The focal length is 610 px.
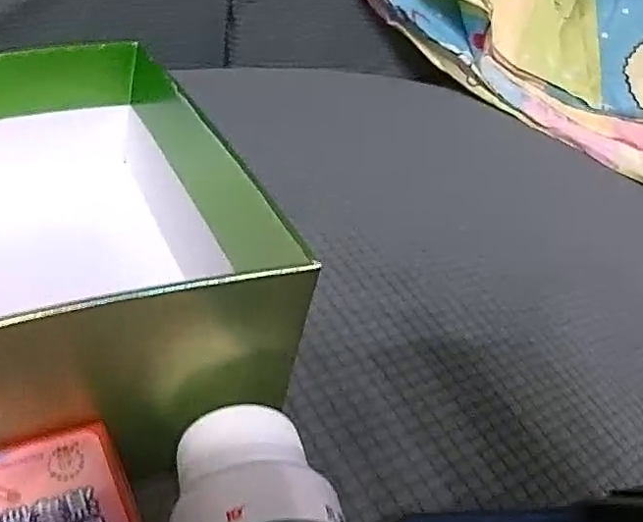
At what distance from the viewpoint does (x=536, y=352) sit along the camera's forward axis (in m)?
0.271

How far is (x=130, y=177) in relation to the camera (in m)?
0.303

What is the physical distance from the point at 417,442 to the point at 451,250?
0.144 metres

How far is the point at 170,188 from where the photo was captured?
25.6cm

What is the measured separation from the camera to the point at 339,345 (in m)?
0.240

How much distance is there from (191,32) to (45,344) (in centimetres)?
47.4

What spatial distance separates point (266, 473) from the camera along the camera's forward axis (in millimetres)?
133

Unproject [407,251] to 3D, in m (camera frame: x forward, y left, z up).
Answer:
(0.314, -0.044, 0.006)

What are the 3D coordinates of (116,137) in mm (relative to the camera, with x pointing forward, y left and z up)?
(305, 106, 70)

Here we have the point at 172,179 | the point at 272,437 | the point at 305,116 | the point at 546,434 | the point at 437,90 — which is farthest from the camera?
the point at 437,90

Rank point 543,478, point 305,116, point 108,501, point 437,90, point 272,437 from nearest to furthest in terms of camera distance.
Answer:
point 108,501 → point 272,437 → point 543,478 → point 305,116 → point 437,90

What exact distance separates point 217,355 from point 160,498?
0.168ft

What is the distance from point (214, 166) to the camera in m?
0.209

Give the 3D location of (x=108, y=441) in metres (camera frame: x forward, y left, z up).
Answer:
(0.141, 0.054, -0.043)

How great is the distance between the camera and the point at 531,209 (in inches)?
16.30

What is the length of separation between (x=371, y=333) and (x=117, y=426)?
12.5 centimetres

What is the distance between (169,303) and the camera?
13.7 cm

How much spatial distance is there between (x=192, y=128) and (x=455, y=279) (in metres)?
0.153

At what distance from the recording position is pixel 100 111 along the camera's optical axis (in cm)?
29.7

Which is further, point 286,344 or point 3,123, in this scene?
point 3,123

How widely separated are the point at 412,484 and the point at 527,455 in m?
0.054

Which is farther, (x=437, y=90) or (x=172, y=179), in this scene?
(x=437, y=90)
